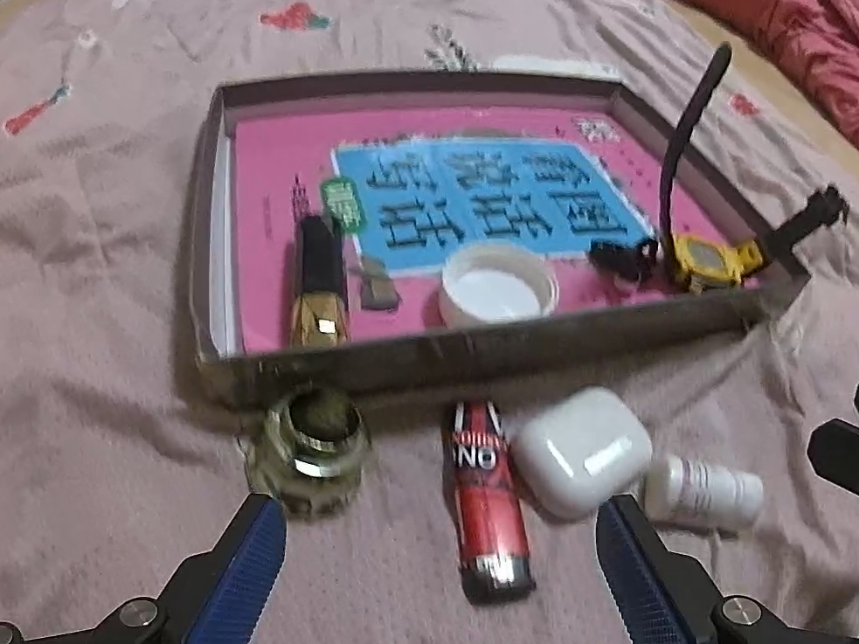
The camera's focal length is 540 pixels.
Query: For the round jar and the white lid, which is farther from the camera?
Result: The white lid
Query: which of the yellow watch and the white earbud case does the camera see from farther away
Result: The yellow watch
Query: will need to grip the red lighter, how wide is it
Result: 0.024m
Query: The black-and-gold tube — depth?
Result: 0.202m
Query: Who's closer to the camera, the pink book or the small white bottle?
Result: The small white bottle
